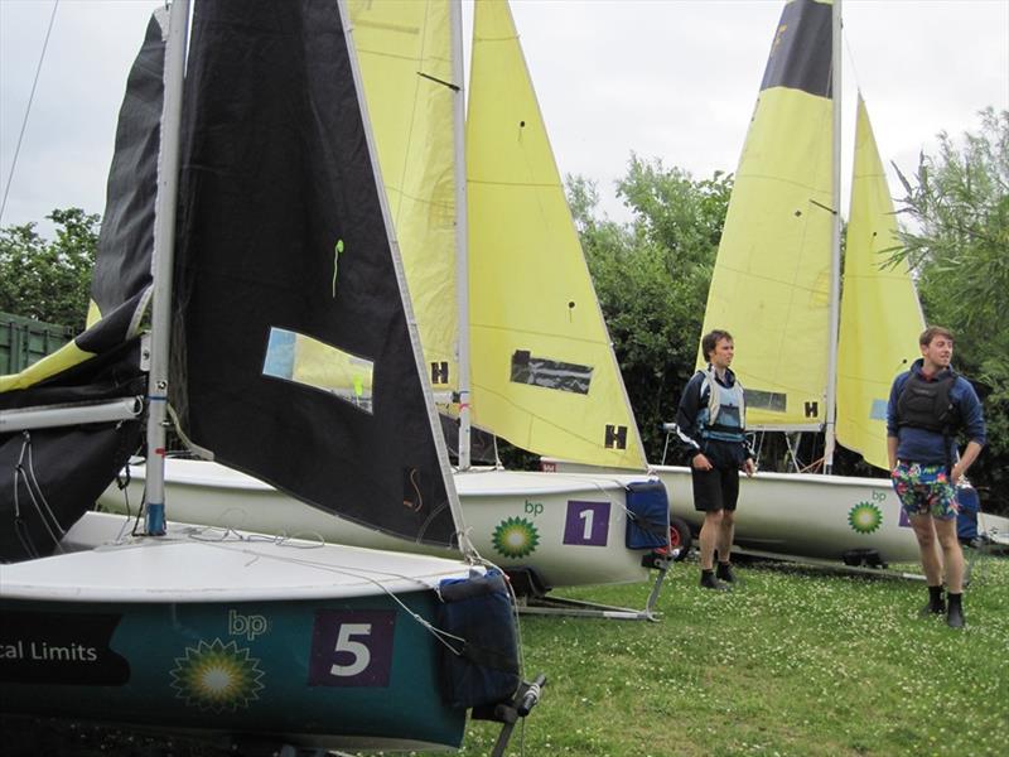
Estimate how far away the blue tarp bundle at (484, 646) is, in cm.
292.4
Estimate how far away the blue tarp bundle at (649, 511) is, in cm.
569.1
